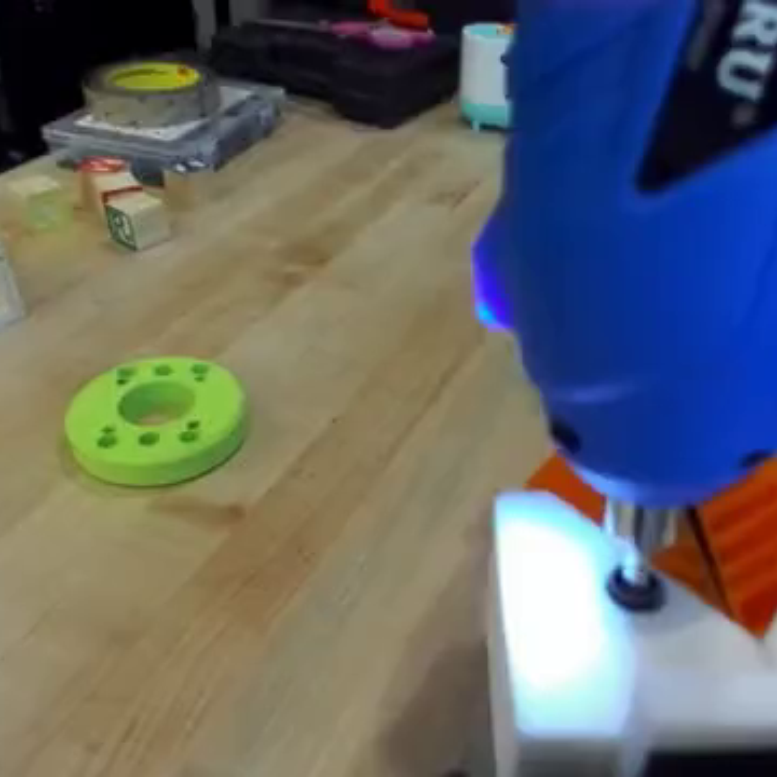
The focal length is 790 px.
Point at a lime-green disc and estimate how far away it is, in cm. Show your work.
Position in the image: (156, 424)
Edges: (65, 420), (244, 420)
Span in the image = 244 − 65 = 179 px
True span ≈ 8.7 cm
Depth = focal length × true span ÷ span in the image = 790 × 8.7 ÷ 179 = 38.4 cm
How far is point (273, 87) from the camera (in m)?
0.78
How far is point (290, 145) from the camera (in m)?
0.75
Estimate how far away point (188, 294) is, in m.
0.53
